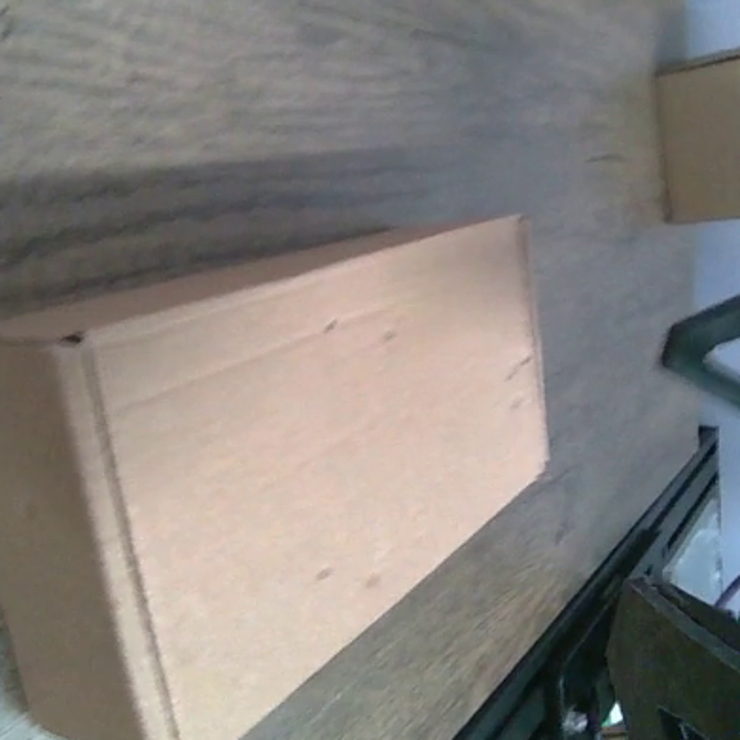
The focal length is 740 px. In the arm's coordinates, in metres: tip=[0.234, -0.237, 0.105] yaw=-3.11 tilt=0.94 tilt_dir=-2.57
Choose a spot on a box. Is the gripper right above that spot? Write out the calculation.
Box: at (222, 464)
Spot straight below the gripper: (63, 555)
Offset right in the image ~ 0.030 m
Offset up in the image ~ 0.013 m
Image right, in the arm's axes = (cos(yaw), sin(yaw)) = (cos(-3.11), sin(-3.11)) = (-1.000, -0.032)
Image up, in the arm's axes = (-sin(yaw), cos(yaw)) = (0.032, -1.000)
Move = offset right * image right + offset up * image up = 0.030 * (-1.000, -0.032) + 0.013 * (0.032, -1.000) = (-0.030, -0.014) m
Goal = tip + move = (0.234, -0.237) + (-0.030, -0.014) = (0.204, -0.251) m
Distance to move = sqrt((-0.030)**2 + (-0.014)**2) = 0.033 m
Lined up (within 0.02 m)? 0.033 >= 0.02, so no
